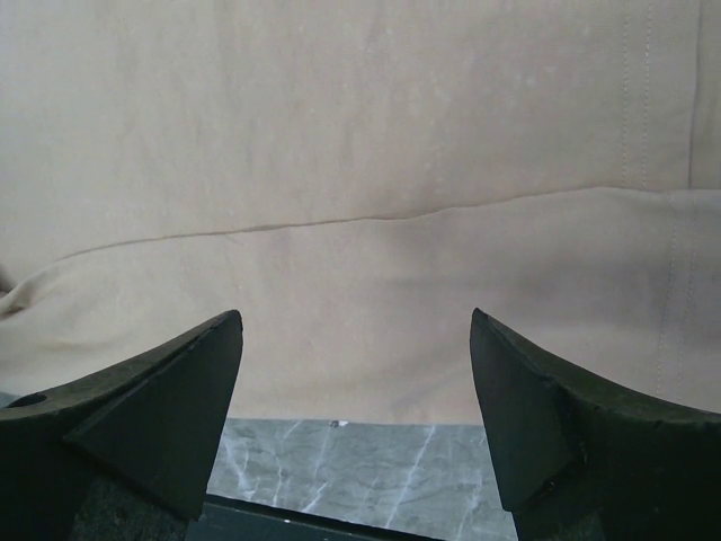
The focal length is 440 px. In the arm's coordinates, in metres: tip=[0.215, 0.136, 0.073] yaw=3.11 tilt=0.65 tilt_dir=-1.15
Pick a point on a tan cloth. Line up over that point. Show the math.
Tan cloth: pixel (261, 158)
Where the gripper would land: (403, 269)
Error right in the picture ~ -0.071 m
Error up in the picture ~ 0.050 m
Picture right, in the arm's axes = (cos(yaw), sin(yaw)) = (cos(3.11), sin(3.11)) = (-1.000, 0.032)
Picture up, in the arm's axes = (-sin(yaw), cos(yaw)) = (-0.032, -1.000)
Move = error right * picture right + error up * picture up = -0.071 * (-1.000, 0.032) + 0.050 * (-0.032, -1.000) = (0.069, -0.052) m
Goal = tip + move = (0.215, 0.136) + (0.069, -0.052) = (0.284, 0.084) m
Distance to move = sqrt(0.069**2 + (-0.052)**2) = 0.086 m
Lined up to begin with (within 0.02 m)? 0.086 >= 0.02, so no
